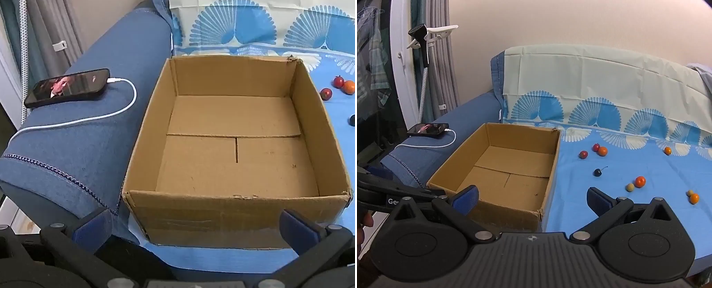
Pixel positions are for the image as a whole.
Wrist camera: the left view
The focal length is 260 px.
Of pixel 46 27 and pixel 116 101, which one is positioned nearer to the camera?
pixel 116 101

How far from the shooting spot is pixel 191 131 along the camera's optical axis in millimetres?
508

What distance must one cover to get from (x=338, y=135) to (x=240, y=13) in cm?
46.7

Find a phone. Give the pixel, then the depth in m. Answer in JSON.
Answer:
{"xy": [68, 87], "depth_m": 0.419}

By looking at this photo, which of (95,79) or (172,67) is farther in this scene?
(172,67)

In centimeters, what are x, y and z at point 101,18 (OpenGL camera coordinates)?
(-34.1, 54.7, -99.0)

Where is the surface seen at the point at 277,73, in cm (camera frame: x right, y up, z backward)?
(21.2, 15.3, -50.7)

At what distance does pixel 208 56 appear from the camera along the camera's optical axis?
0.514 meters

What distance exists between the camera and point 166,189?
1.378 ft

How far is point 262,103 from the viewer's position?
0.539 m

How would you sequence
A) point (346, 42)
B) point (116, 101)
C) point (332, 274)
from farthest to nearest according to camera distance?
1. point (346, 42)
2. point (116, 101)
3. point (332, 274)

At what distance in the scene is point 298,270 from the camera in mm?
62

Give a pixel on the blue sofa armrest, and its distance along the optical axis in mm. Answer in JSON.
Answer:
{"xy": [84, 152], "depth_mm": 350}

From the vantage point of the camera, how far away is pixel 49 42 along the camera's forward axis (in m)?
0.793

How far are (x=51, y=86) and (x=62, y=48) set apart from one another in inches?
18.40

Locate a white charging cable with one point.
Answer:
[121, 111]

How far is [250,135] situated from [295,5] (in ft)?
1.606

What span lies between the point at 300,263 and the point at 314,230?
0.038 metres

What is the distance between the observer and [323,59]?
67.4 centimetres

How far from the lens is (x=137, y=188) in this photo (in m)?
0.347
